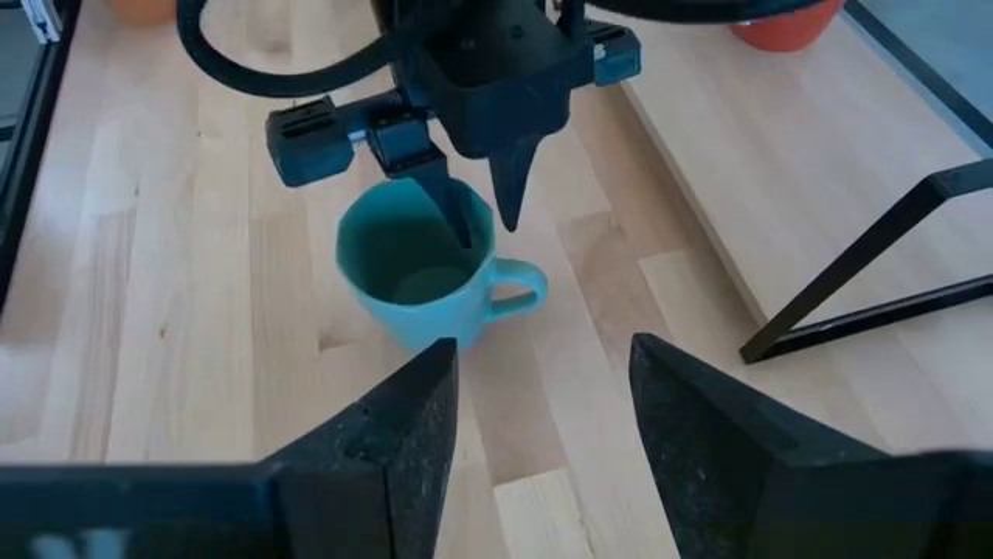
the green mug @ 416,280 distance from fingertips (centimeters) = 26.1
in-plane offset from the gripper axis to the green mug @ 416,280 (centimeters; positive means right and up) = -7.0, -7.0
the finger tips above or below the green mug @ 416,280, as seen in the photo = below
